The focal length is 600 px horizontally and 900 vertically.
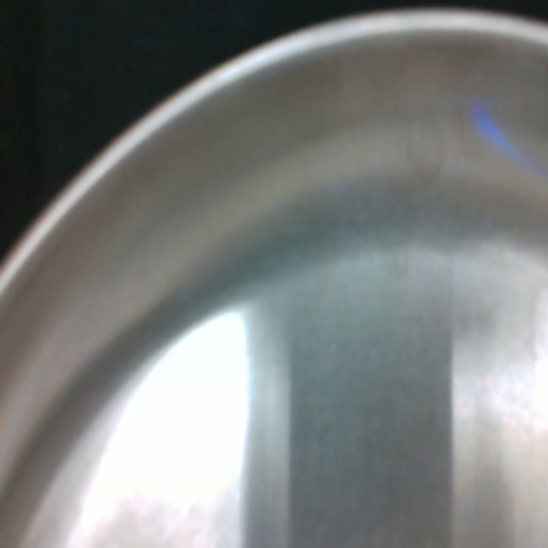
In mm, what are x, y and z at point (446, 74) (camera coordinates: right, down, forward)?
(25, -20, 91)

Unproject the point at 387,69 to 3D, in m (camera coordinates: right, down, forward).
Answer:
(0.016, -0.021, 0.091)

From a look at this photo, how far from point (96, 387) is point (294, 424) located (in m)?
0.031

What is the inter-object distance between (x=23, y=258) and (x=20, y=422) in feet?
0.059

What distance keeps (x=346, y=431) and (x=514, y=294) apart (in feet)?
0.101

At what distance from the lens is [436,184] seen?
9.7cm

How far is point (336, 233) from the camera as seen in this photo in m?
0.097

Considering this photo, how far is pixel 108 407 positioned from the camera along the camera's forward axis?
9.5 cm

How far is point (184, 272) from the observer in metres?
0.095

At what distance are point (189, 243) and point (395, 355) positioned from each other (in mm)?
35

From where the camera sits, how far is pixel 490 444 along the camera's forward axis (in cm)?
9.6

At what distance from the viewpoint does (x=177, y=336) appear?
0.314 feet

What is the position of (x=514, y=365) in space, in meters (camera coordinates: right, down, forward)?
(0.037, 0.010, 0.097)

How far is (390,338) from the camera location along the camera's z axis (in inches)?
3.79

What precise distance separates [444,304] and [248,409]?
0.033m

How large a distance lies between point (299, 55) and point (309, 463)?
0.137ft

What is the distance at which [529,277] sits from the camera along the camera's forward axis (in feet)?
0.319

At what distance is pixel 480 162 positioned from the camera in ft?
0.316
